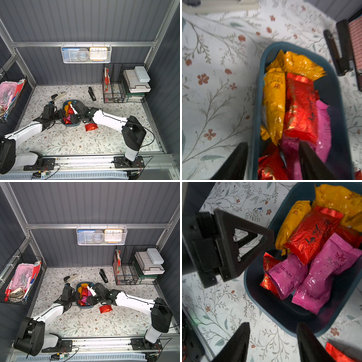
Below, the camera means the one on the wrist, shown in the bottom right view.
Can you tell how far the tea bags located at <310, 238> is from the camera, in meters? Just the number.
0.163
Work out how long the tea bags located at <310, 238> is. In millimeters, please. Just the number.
96
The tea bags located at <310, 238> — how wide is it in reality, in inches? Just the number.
2.0
